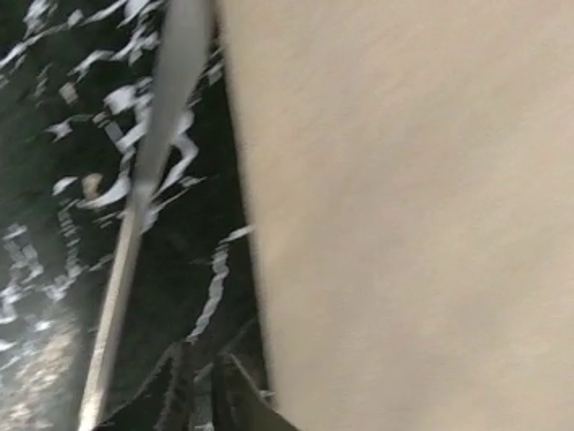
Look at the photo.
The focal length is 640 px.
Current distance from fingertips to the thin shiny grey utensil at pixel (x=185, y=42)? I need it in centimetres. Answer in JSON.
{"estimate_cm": 9.7}

